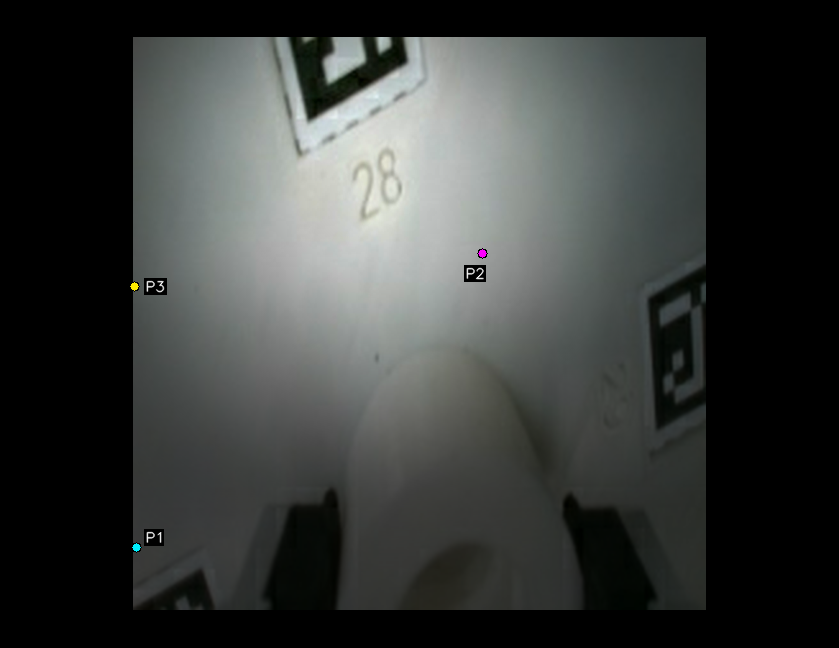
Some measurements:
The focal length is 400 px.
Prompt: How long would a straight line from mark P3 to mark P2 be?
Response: 6.9 centimeters.

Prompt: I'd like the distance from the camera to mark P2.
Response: 8.5 centimeters.

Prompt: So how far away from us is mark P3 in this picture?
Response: 7.8 centimeters.

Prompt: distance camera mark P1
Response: 8.8 centimeters.

